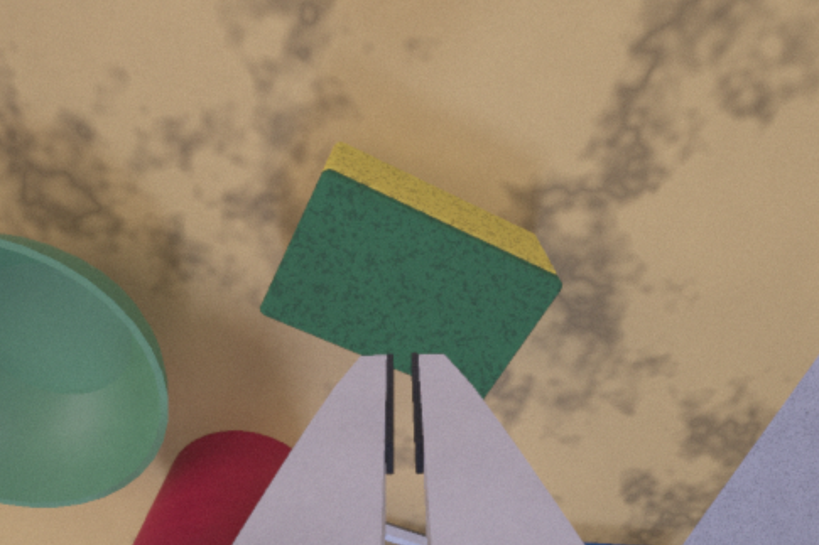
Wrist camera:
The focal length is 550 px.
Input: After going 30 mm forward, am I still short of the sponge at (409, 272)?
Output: yes
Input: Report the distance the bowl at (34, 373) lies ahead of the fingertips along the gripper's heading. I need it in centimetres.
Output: Something like 8.0 cm.
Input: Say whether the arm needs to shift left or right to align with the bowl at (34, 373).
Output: left
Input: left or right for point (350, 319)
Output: Left for point (350, 319).
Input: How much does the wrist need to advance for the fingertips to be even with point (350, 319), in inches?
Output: That'd be 1.7 in.
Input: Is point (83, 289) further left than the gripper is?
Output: yes
